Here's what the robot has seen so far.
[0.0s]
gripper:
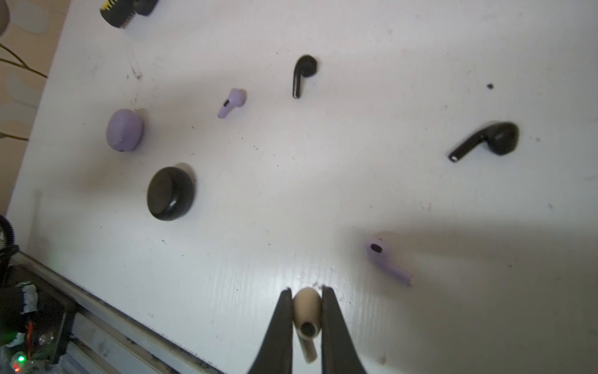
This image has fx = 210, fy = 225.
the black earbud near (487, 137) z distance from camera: 5 inches.
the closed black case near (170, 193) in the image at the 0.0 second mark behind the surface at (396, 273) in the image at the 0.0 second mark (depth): 3 inches.
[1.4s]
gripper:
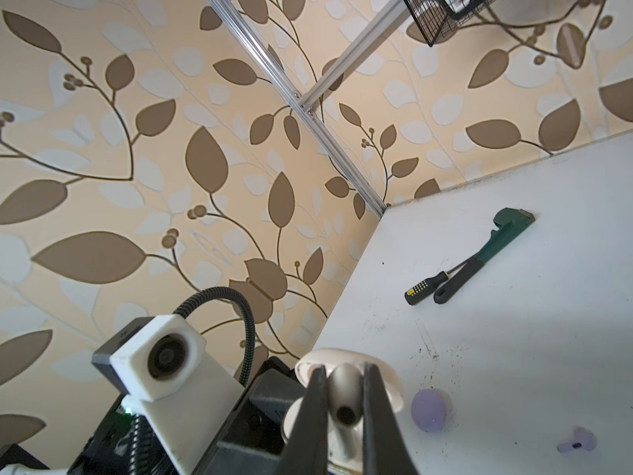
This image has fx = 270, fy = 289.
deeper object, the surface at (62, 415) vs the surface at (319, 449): The surface at (62, 415).
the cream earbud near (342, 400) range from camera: 3 inches.
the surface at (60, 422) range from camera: 20 inches.
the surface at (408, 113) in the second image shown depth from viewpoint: 26 inches.
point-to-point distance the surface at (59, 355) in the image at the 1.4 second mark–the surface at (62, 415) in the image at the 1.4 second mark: 4 inches.
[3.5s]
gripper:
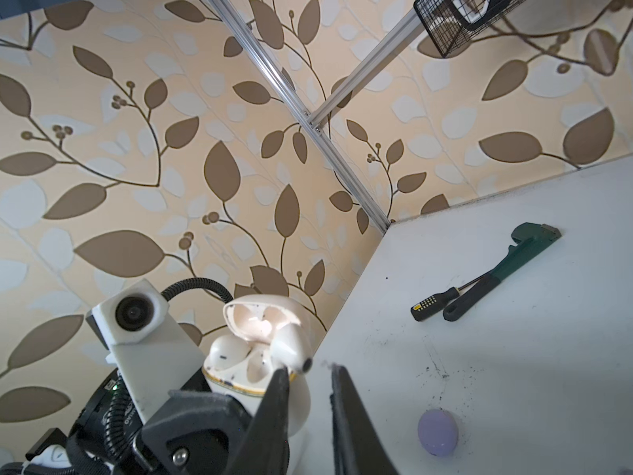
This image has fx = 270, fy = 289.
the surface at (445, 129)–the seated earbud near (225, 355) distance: 28 inches.
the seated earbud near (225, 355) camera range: 5 inches.
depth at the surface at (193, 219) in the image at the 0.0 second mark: 8 inches.
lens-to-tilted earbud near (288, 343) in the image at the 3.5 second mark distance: 4 inches.
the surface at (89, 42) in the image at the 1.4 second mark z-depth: 23 inches.
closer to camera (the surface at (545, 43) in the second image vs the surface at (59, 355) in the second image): The surface at (545, 43) in the second image.
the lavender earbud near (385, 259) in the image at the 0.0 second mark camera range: 5 inches.
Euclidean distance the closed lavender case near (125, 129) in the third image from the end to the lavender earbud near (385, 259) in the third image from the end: 12 inches.
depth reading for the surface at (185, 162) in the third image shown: 26 inches.
